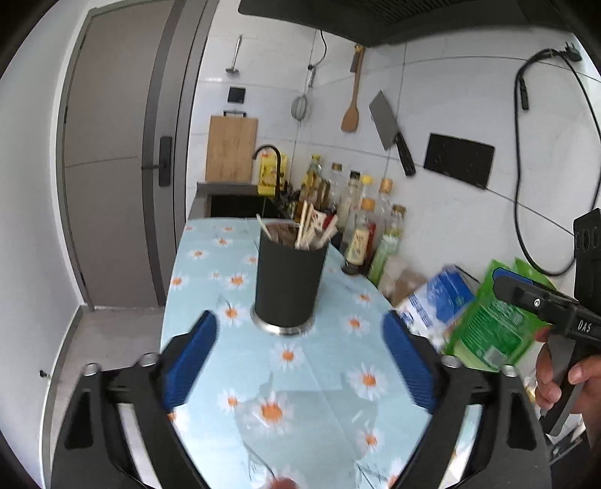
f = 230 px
Q1. How far does the camera sit from the spot at (408, 110)? Tell me briefly.
A1. Around 473 millimeters.

Q2. Taking 1000 millimeters as the threshold, is the spot at (204, 260) beyond it from the camera? (Y/N)
A2. N

Q3. distance camera the spot at (362, 119)
Answer in a sentence.
A3. Its depth is about 662 millimeters.

Q4. Next: the spot at (317, 93) or the spot at (318, 265), which is closer to the camera? Answer in a sentence.
A4. The spot at (318, 265) is closer.

Q5. Could you estimate how far the spot at (377, 265) is from the camera? Tell me briefly.
A5. Roughly 550 millimeters from the viewpoint.

Q6. depth of the spot at (263, 203)
Tell me briefly.
A6. Maybe 1244 millimeters.

Q7. The spot at (204, 260) to the spot at (362, 119), how far? Tell me briefly.
A7. roughly 647 millimeters

